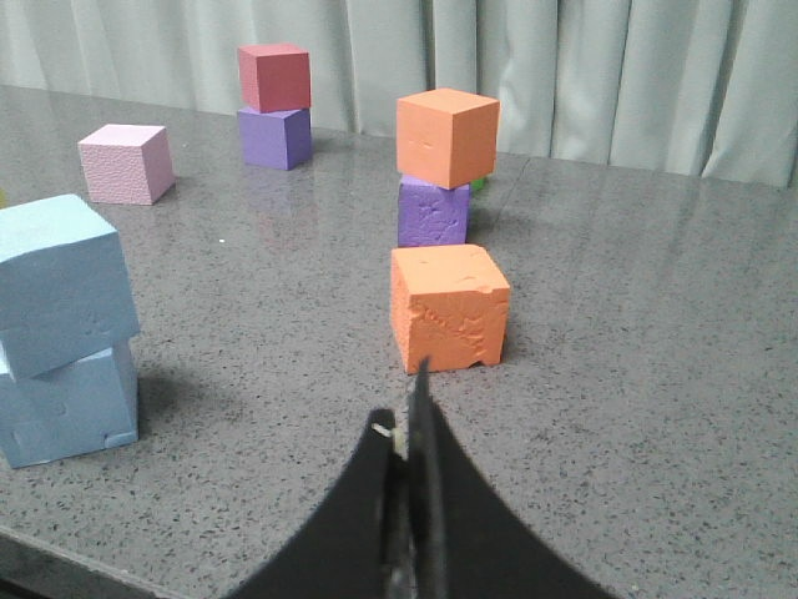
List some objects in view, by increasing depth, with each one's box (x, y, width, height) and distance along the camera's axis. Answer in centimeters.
light blue cube: [0, 195, 140, 184]; 28.6 cm
light blue cube: [0, 342, 138, 126]; 31.3 cm
orange cube: [392, 245, 118, 128]; 36.6 cm
orange cube: [397, 89, 102, 99]; 47.7 cm
purple cube: [398, 175, 72, 72]; 51.7 cm
pink cube: [79, 124, 96, 81]; 58.4 cm
pink cube: [238, 44, 72, 68]; 66.3 cm
white curtain: [0, 0, 798, 186]; 67.4 cm
purple cube: [238, 107, 74, 63]; 67.8 cm

